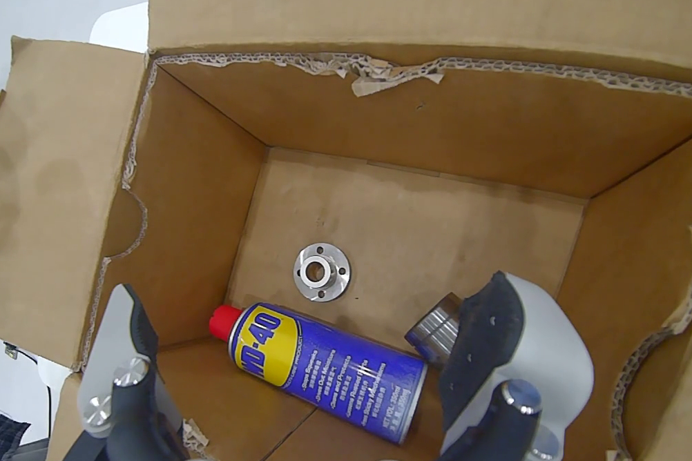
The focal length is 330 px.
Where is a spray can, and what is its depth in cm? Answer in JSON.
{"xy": [324, 375], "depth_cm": 25.4}
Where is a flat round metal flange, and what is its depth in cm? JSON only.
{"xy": [321, 273], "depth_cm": 32.5}
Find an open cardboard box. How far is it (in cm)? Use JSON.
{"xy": [416, 139], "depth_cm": 22.3}
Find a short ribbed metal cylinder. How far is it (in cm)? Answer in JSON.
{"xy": [434, 328], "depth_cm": 24.1}
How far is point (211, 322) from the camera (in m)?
0.319
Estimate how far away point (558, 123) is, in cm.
15.2
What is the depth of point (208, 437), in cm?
20.5
